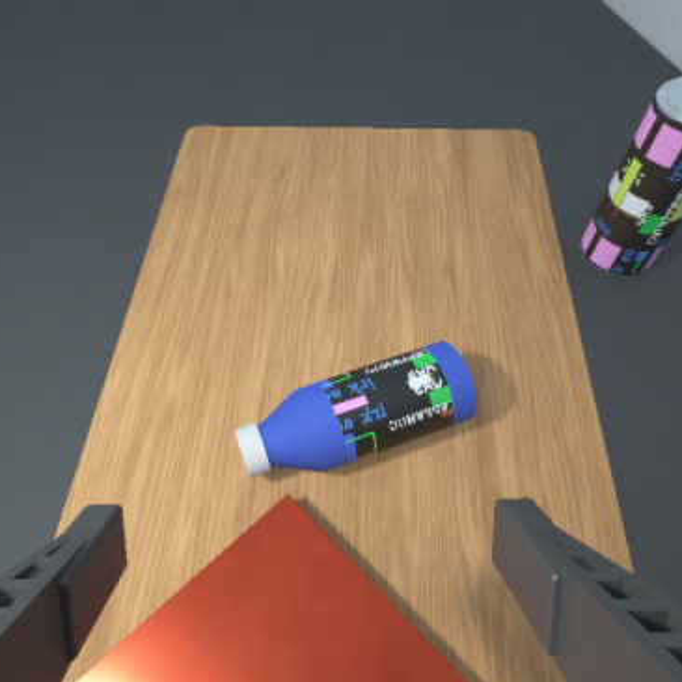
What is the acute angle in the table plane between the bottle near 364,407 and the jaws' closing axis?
About 19 deg.
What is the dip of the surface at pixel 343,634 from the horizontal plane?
About 0 deg.
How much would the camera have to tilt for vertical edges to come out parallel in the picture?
About 55 deg.
